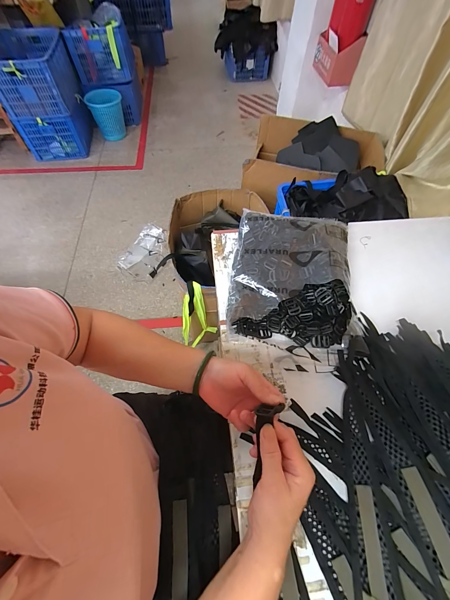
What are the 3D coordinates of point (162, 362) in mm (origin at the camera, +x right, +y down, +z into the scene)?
(-89, 88, 366)

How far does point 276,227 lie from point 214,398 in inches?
16.51

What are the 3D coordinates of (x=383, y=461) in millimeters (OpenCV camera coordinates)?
(243, 247, 396)

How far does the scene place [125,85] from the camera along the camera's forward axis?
190.6 centimetres

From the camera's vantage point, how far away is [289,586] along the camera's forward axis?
1.145ft

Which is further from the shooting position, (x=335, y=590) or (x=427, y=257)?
(x=427, y=257)

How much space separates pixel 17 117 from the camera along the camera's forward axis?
5.410 feet

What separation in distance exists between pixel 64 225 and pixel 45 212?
19.9cm

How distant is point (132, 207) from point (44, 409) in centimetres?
174.2

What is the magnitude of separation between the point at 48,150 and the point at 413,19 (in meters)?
2.166

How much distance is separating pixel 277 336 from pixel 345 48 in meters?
1.618

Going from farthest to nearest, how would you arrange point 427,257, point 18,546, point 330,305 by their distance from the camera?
1. point 427,257
2. point 330,305
3. point 18,546

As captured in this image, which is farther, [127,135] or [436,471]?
[127,135]

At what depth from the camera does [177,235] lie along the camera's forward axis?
116.8cm

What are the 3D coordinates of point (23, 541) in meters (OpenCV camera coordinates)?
(-0.125, 0.151, 0.161)

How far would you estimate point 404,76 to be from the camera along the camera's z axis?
1089 mm

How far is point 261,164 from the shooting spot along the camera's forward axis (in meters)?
1.114

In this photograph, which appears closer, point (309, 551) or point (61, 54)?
point (309, 551)

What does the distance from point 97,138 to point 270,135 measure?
1540 millimetres

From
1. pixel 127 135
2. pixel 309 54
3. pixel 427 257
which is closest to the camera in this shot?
pixel 427 257

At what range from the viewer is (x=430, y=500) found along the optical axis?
0.357m

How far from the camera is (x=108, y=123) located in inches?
80.72

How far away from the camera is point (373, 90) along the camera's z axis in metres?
1.271
